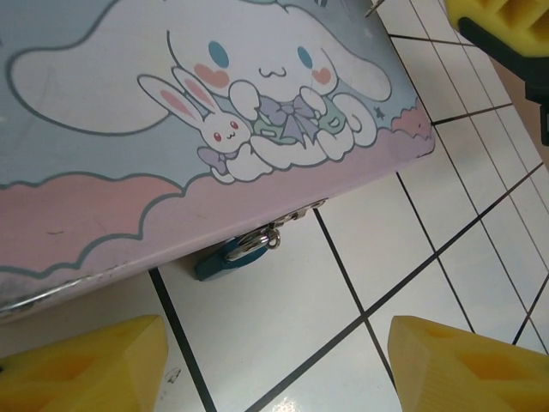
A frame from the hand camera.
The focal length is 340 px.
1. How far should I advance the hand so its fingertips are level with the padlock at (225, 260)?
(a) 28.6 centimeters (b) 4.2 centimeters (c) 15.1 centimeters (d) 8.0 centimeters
b
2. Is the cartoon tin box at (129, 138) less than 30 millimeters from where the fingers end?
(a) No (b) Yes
a
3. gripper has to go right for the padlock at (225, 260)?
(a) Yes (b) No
b
